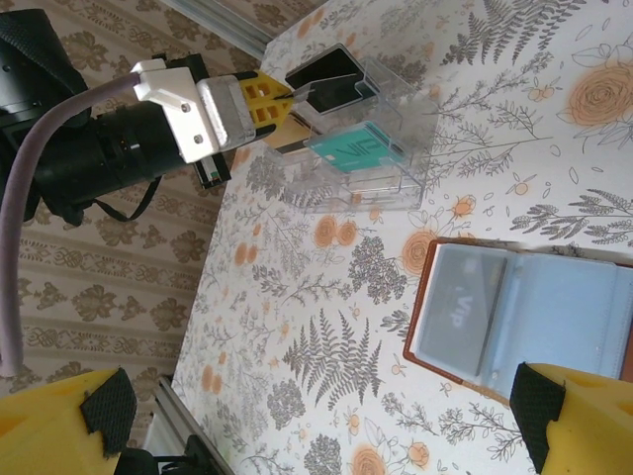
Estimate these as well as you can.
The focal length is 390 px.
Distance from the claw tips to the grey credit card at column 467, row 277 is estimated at 0.226 m.
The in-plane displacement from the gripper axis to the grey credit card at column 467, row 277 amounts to 0.112 m to the right and 0.079 m down.
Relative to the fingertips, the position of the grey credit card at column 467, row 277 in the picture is higher.
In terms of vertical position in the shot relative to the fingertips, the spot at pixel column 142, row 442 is further down.
